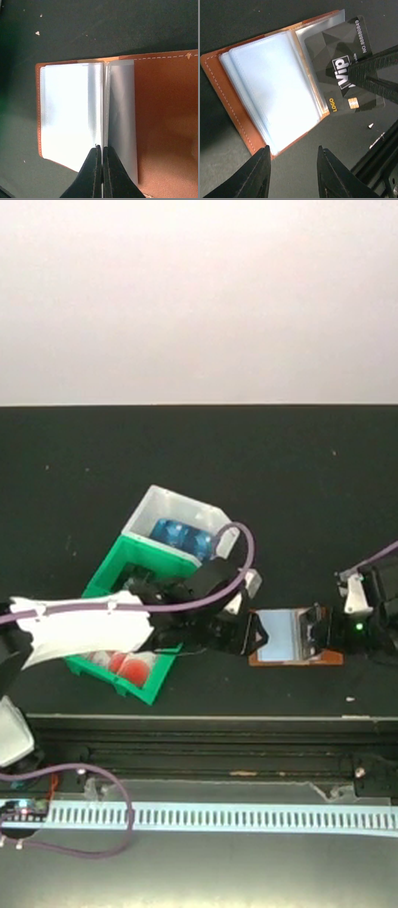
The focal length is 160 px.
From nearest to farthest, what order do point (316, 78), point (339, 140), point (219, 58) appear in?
point (219, 58) < point (316, 78) < point (339, 140)

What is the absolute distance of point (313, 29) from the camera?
0.157 m

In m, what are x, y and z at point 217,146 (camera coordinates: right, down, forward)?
(-0.066, 0.038, 0.127)

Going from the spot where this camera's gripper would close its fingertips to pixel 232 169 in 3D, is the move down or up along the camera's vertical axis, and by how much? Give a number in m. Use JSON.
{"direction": "down", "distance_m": 0.026}

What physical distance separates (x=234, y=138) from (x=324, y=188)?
0.087 m

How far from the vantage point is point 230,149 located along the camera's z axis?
0.132 m

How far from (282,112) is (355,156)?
0.136 meters

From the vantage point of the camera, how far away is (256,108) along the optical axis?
136 mm

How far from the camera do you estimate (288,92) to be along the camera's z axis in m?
0.152

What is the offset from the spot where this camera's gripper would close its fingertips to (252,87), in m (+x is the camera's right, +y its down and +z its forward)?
(-0.036, -0.043, 0.038)

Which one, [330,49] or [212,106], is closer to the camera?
[212,106]

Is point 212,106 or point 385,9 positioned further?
point 385,9

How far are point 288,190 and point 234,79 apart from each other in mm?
123

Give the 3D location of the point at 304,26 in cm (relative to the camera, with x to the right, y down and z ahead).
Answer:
(0.5, -7.2, 16.0)

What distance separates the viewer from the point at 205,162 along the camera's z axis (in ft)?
0.401

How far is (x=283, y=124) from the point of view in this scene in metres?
0.150

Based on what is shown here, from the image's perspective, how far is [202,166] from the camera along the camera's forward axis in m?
0.121

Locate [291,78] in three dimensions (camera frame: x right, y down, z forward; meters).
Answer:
(-0.007, -0.020, 0.154)

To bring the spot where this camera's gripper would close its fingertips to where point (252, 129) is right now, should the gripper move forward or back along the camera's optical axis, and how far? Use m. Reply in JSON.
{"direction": "forward", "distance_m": 0.042}

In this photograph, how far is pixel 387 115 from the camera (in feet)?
0.879

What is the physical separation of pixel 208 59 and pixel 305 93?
0.091 m

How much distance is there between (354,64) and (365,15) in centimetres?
13.1

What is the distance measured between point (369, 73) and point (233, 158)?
0.137 metres

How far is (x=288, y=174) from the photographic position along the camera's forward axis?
0.164 metres

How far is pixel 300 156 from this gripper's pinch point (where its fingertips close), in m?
0.081

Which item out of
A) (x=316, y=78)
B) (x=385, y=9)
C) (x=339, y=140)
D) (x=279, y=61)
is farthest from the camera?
(x=385, y=9)

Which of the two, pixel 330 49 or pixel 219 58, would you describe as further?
pixel 330 49
